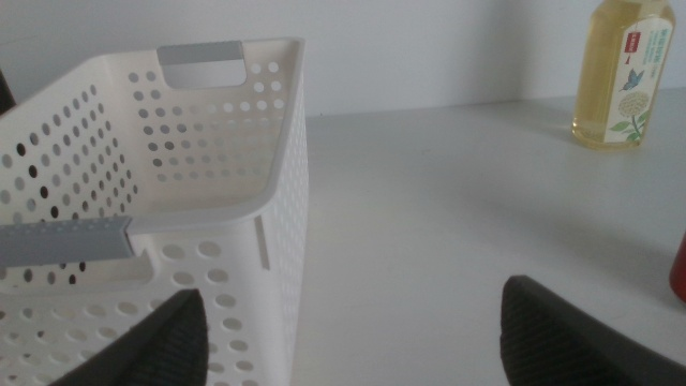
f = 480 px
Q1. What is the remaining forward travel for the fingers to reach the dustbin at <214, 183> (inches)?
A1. 13.5in

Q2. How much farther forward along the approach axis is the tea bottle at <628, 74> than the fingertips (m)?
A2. 0.355m

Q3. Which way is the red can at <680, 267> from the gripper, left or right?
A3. right

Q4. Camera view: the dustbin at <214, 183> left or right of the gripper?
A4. left

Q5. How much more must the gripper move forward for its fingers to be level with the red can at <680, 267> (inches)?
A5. 6.9in

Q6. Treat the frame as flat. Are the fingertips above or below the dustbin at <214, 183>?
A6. below

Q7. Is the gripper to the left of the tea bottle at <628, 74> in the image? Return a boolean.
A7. true

